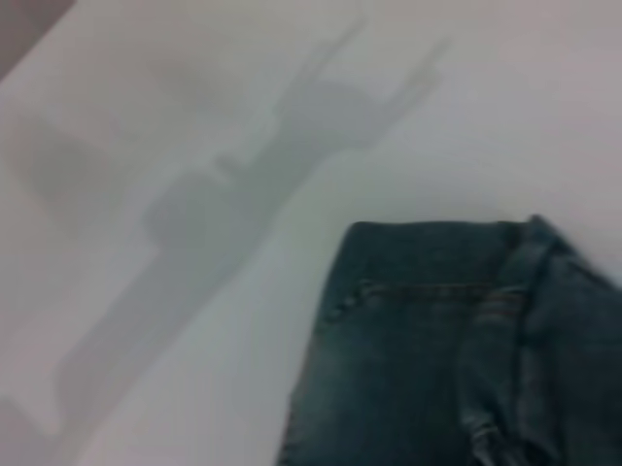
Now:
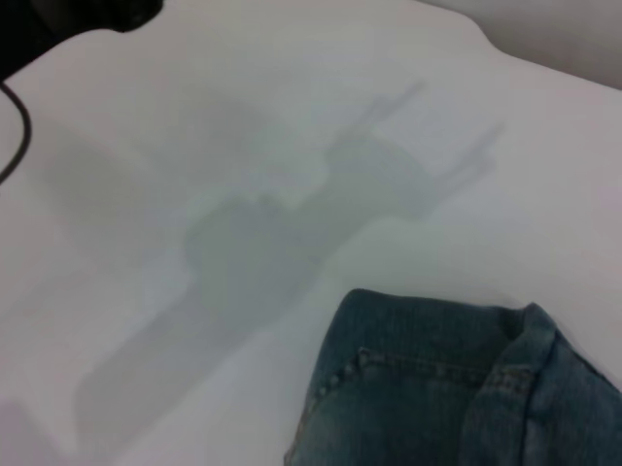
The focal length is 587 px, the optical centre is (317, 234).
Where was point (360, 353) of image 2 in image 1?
[361, 285]
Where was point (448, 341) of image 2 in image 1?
[453, 261]
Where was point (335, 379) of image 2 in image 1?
[337, 312]
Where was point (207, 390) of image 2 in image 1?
[217, 341]
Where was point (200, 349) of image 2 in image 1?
[209, 302]
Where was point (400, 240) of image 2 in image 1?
[403, 169]
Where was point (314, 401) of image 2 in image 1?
[316, 336]
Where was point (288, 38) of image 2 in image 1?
out of view
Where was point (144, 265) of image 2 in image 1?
[153, 229]
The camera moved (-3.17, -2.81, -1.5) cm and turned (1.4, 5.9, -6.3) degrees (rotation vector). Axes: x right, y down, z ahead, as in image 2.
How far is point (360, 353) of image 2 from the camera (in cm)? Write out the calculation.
In image 1: (361, 285)
Lens distortion: small
With the camera's turn undone = (361, 285) rotated by (-1.4, -5.9, 6.3) degrees = (294, 301)
Parallax in x = 294 - 360 = -66 px
Pixels from centre = 294 - 317 = -23 px
Depth = (focal length * move right - pixels from centre * move ahead) / parallax = (587 * (-3.17) - (-23) * (-1.5)) / (-66) = (-1860.79 - 34.5) / (-66) = -1895.29 / (-66) = 28.7 cm
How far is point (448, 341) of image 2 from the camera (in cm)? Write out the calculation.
In image 1: (453, 261)
Lens distortion: small
With the camera's turn undone = (453, 261) rotated by (-1.4, -5.9, 6.3) degrees = (386, 286)
Parallax in x = 386 - 448 = -62 px
Pixels from centre = 386 - 317 = 69 px
Depth = (focal length * move right - pixels from centre * move ahead) / parallax = (587 * (-3.17) - 69 * (-1.5)) / (-62) = (-1860.79 - (-103.5)) / (-62) = -1757.29 / (-62) = 28.3 cm
